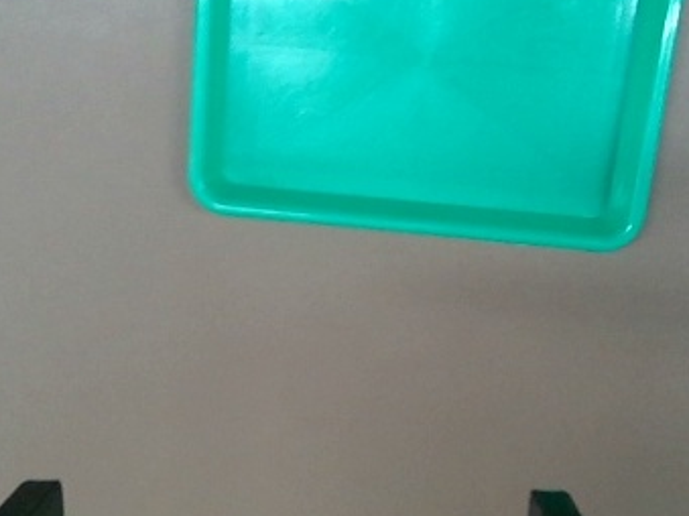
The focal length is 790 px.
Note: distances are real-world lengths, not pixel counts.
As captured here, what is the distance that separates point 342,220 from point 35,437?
1.082 ft

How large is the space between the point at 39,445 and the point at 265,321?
229 millimetres

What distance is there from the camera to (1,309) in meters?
0.644

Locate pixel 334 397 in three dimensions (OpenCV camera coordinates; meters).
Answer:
(-0.008, 0.114, 0.651)

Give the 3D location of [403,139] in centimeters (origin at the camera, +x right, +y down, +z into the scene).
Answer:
(4.4, -9.0, 59.3)

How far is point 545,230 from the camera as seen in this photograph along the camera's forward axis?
588 mm

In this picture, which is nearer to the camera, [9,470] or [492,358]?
[492,358]

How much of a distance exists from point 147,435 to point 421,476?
234 millimetres

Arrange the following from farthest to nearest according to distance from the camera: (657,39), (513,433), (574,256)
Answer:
(513,433), (574,256), (657,39)

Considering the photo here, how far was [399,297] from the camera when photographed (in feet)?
2.054

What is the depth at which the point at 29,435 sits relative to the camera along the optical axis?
26.54 inches

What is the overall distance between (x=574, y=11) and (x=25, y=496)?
1.722ft

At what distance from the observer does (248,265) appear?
0.625 m

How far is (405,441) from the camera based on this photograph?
25.94 inches

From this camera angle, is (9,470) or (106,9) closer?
(106,9)

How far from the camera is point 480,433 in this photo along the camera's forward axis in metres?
0.654

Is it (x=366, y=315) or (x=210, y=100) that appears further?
(x=366, y=315)

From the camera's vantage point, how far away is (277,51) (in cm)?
58.0

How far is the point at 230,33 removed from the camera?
1.896ft

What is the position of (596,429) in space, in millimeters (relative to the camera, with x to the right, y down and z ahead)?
(207, 141, 648)

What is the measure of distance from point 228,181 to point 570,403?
32.7cm

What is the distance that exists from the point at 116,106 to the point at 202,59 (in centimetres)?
8.1

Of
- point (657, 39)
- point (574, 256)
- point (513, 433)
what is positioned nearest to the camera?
point (657, 39)
